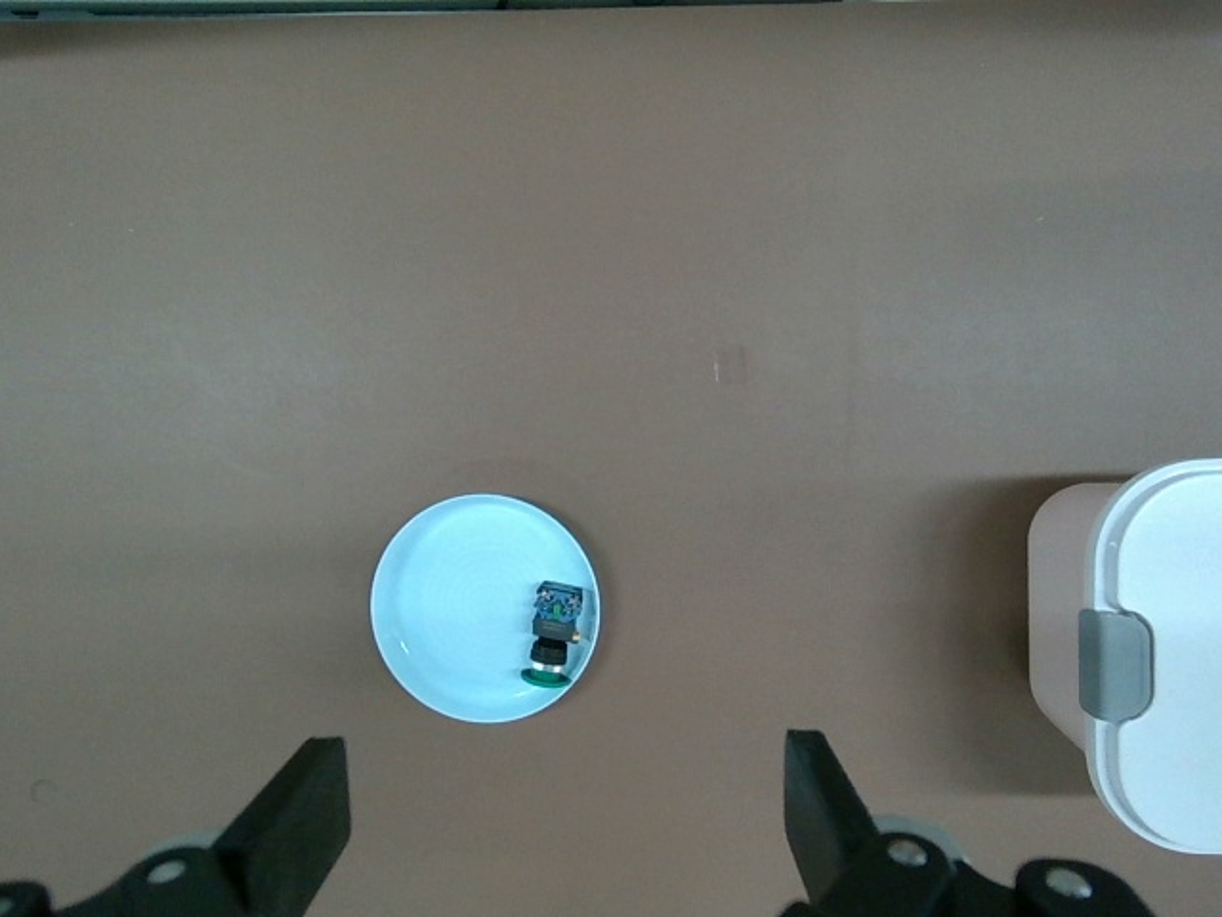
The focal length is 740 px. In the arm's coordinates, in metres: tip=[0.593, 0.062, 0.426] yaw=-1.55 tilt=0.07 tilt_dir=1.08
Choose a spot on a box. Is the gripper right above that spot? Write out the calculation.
Box: pixel (1165, 650)
Going straight down, the gripper lands at: (636, 513)
Gap right in the picture ≈ 0.311 m
Gap up in the picture ≈ -0.064 m
Picture right, in the arm's axes = (cos(yaw), sin(yaw)) = (cos(-1.55), sin(-1.55)) = (0.021, -1.000)
Picture up, in the arm's axes = (-sin(yaw), cos(yaw)) = (1.000, 0.021)
Move = gap right × picture right + gap up × picture up = 0.311 × (0.021, -1.000) + (-0.064) × (1.000, 0.021) = (-0.057, -0.312) m
Goal = tip + move = (0.593, 0.062) + (-0.057, -0.312) = (0.536, -0.250) m
Distance to move = √((-0.057)² + (-0.312)²) = 0.317 m
Lined up (within 0.02 m)? 0.317 ≥ 0.02, so no
